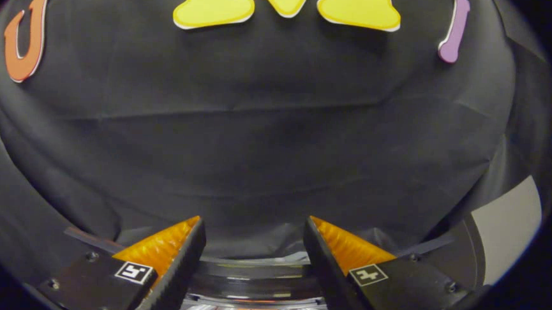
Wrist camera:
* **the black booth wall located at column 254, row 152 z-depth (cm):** 39.3
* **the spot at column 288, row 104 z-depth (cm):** 33.2
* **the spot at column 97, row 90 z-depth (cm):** 26.0
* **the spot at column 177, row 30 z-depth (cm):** 21.8
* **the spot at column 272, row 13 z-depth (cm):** 21.9
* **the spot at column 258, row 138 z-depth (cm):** 37.3
